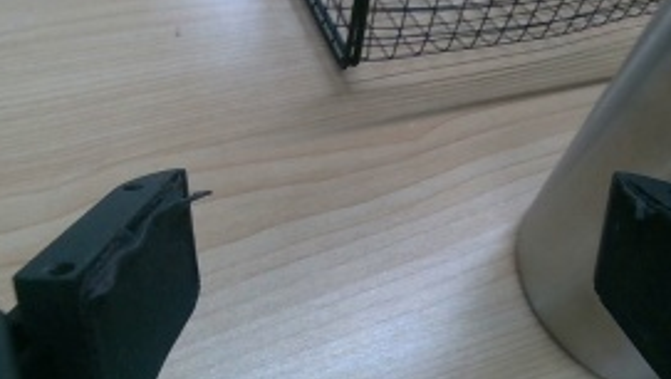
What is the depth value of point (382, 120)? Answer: approximately 9 in
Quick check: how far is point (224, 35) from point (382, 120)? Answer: approximately 3 in
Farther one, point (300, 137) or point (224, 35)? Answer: point (224, 35)
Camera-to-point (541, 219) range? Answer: approximately 7 in
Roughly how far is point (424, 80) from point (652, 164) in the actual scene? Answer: approximately 5 in
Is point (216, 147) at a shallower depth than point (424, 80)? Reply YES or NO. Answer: YES
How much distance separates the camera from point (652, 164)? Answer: approximately 4 in
